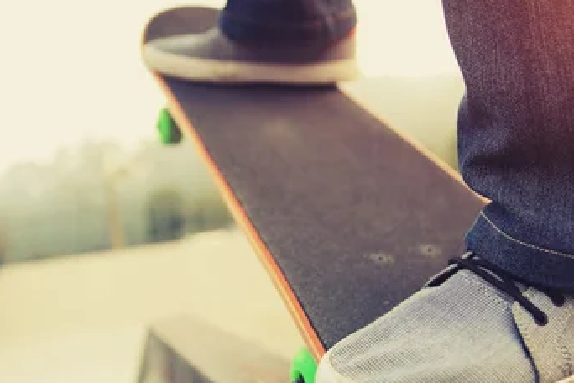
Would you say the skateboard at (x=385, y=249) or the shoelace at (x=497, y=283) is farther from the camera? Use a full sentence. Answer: Checking the skateboard at (x=385, y=249) against the shoelace at (x=497, y=283), the farther from the camera turns out to be the skateboard.
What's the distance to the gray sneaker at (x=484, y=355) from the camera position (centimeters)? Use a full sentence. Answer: Along the camera's viewing axis, the gray sneaker at (x=484, y=355) is 47.8 cm out.
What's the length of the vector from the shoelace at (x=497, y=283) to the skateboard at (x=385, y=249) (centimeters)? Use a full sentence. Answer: A straight line from the shoelace at (x=497, y=283) to the skateboard at (x=385, y=249) would be 25.8 cm long.
